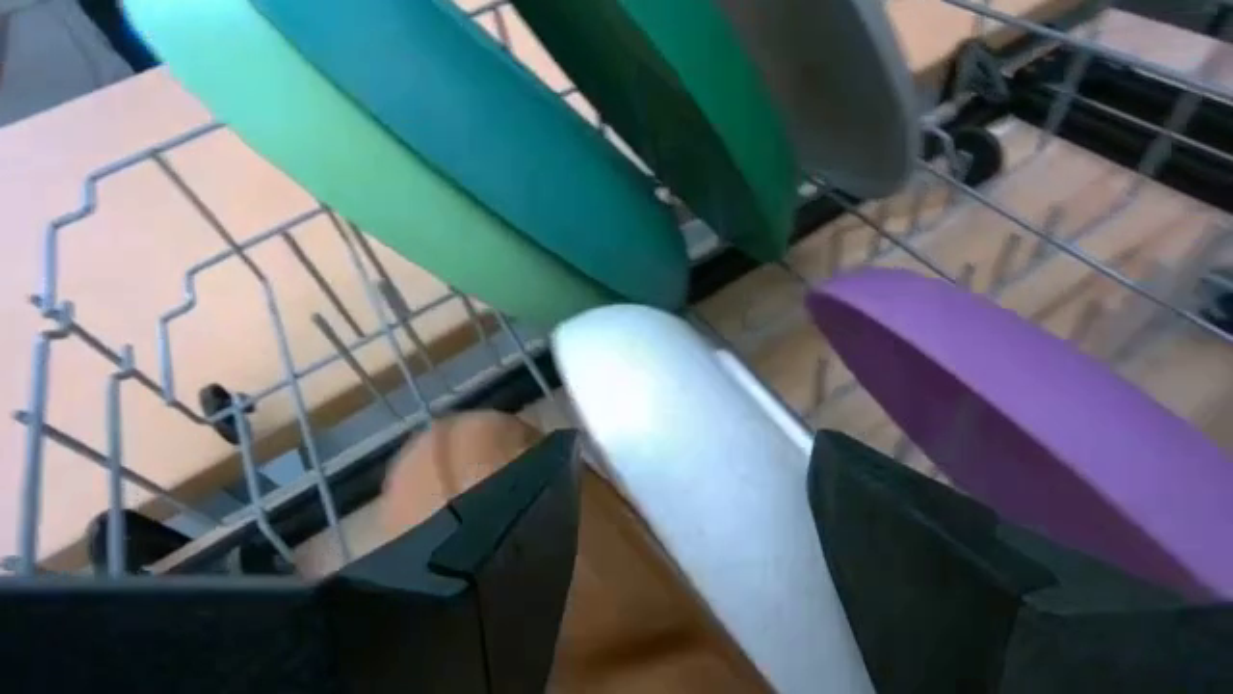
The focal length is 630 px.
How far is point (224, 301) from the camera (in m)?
0.487
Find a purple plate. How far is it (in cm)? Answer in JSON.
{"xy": [1093, 442], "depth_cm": 12.7}
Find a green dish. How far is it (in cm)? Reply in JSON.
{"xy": [228, 56], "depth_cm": 18.2}
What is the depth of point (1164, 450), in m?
0.125
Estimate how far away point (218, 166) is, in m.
0.634
